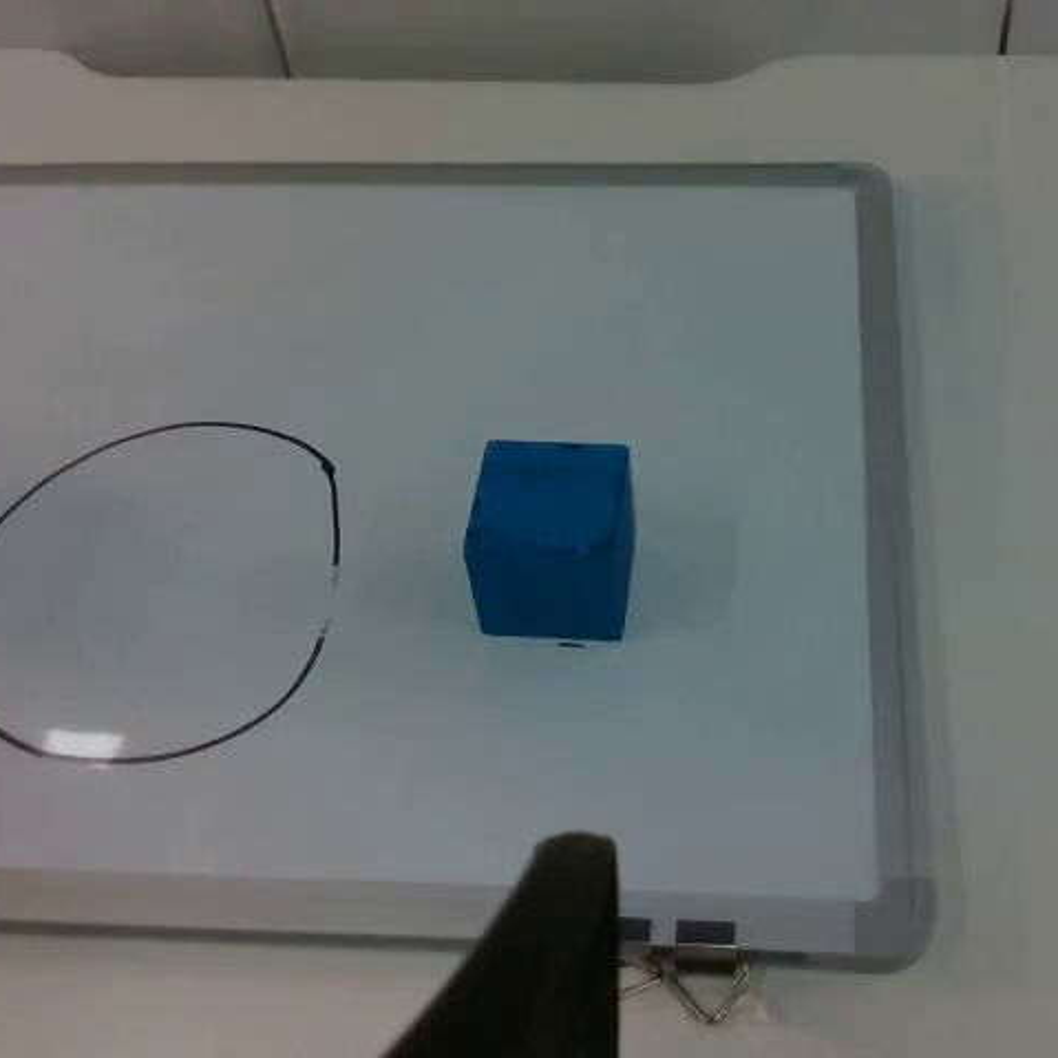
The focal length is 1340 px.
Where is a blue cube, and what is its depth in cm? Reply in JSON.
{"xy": [548, 551], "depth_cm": 43.8}
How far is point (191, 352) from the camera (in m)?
0.585
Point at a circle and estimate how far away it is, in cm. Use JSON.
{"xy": [155, 584], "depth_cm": 50.3}
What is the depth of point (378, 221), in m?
0.639
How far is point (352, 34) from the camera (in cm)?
75.9
